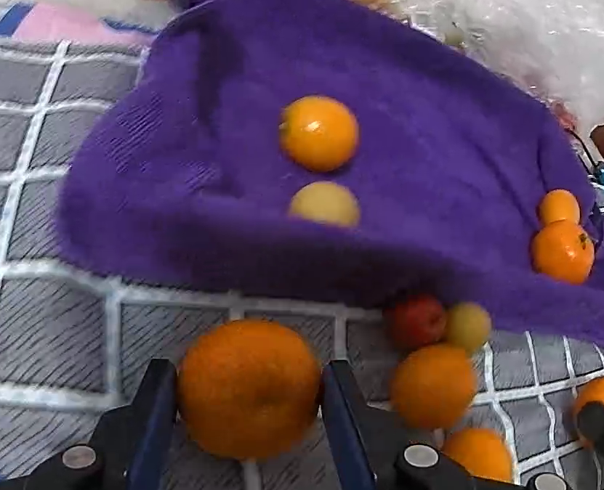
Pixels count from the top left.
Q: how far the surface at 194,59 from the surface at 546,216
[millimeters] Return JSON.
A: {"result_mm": 250}
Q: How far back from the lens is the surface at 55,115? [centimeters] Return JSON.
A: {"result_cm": 15.4}
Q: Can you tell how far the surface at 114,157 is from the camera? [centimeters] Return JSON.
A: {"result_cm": 11.4}
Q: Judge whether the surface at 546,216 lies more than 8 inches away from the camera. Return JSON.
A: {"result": true}
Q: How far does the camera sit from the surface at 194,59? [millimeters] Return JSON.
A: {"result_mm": 159}
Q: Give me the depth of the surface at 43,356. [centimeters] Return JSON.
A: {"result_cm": 10.7}
